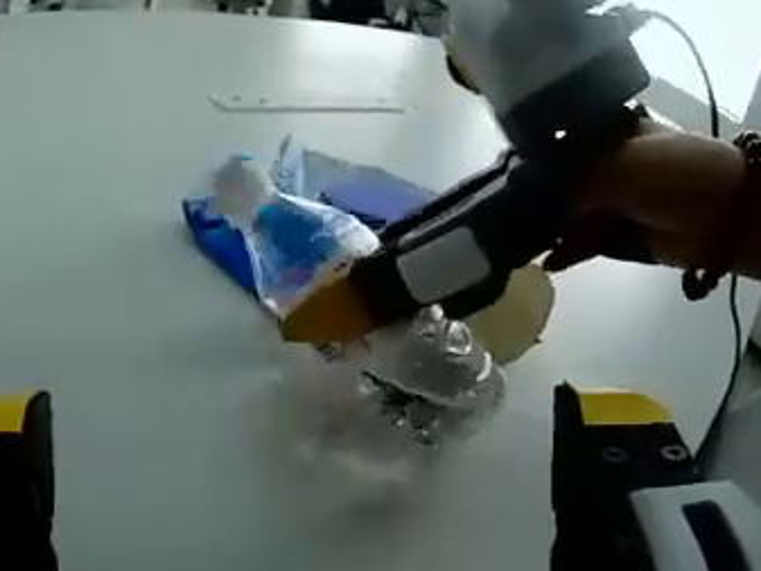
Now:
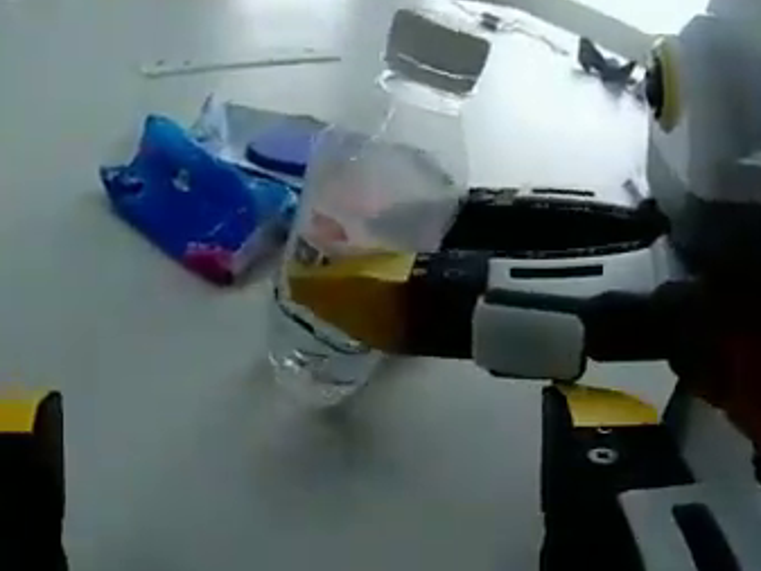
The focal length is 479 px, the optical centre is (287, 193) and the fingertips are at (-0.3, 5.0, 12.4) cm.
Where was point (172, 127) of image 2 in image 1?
[254, 168]
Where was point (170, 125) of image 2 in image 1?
[252, 165]
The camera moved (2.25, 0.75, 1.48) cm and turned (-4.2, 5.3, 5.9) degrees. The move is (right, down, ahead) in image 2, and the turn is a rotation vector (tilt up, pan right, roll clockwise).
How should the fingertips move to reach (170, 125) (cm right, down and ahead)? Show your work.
In image 1: (252, 165)
Lens distortion: too large to triangulate
Depth by eye: about 32.9 cm
Right of the camera: about -8.3 cm
Down from the camera: about -4.8 cm
Offset = (right, down, depth) - fingertips = (-8.3, -4.8, 32.9) - (-0.3, 5.0, 12.4) = (-8.0, -9.8, 20.5) cm
Is that point where the fingertips would close? no
